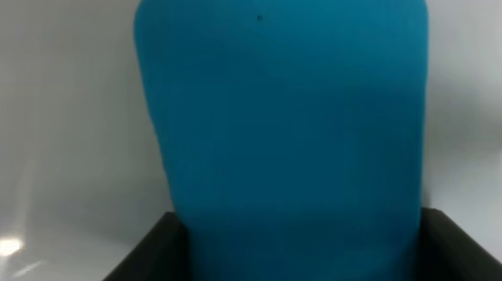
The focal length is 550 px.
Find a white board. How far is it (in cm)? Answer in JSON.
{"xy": [60, 46], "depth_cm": 11.6}
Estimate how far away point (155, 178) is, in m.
0.125
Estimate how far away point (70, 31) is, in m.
0.115
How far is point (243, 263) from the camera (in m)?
0.120
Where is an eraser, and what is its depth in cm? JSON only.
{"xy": [287, 108], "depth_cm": 10.8}
